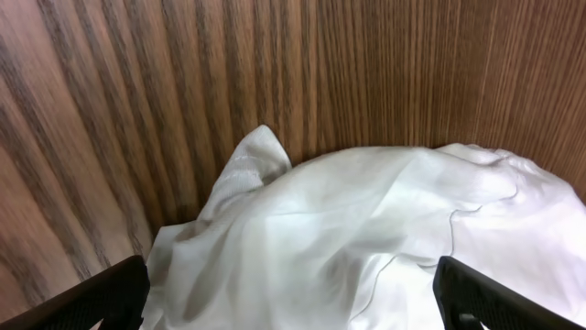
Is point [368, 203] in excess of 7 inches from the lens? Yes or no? No
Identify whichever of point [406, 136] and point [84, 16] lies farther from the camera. It's point [406, 136].
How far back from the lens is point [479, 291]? 2.9 inches, roughly.
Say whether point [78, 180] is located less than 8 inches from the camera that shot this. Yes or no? Yes
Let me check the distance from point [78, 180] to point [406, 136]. Close to 4.6 inches.
